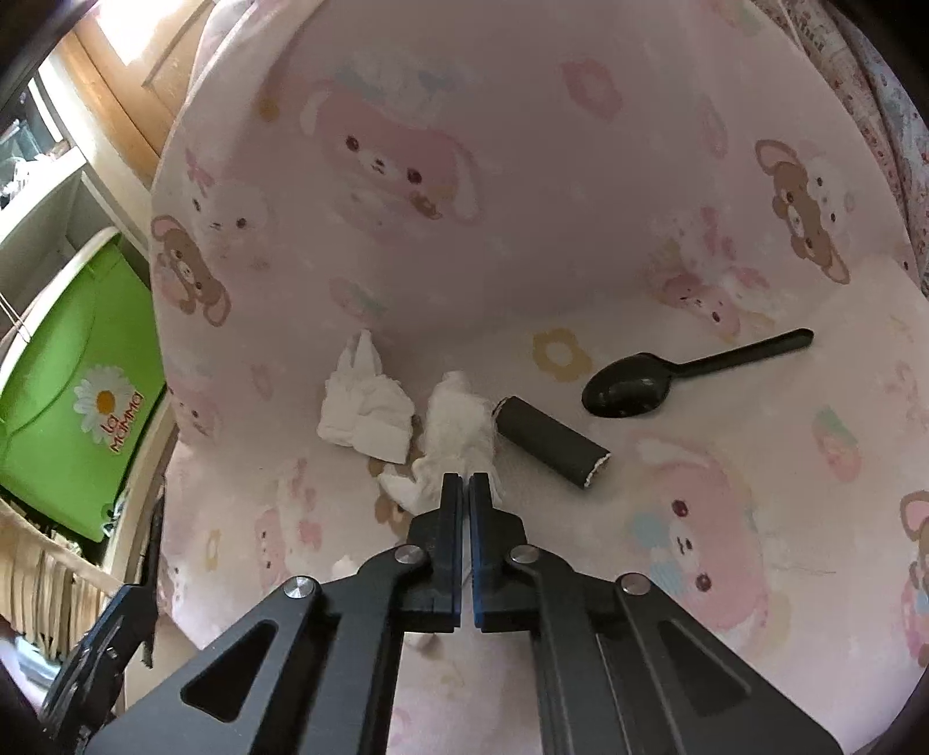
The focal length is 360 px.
- If you cut out the black spoon at (638, 389) and the tissue wad at (458, 436) and pasted them in a row keeping their left-to-right order, which would be leftmost, the black spoon at (638, 389) or the tissue wad at (458, 436)?
- the tissue wad
- To move the view from the tissue wad at (458, 436) over to the black spoon at (638, 389), should the frame pan left or right?
- right
